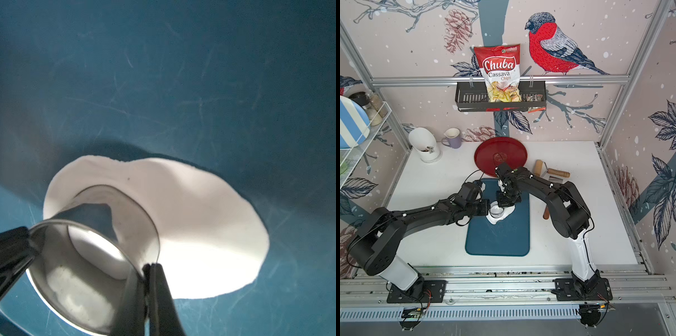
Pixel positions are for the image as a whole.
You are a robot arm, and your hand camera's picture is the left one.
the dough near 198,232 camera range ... 105 mm
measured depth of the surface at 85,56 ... 88 mm
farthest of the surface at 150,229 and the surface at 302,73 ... the surface at 150,229
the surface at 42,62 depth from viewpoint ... 92 mm
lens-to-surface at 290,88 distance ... 80 mm
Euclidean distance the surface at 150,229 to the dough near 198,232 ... 26 mm
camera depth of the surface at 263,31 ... 75 mm
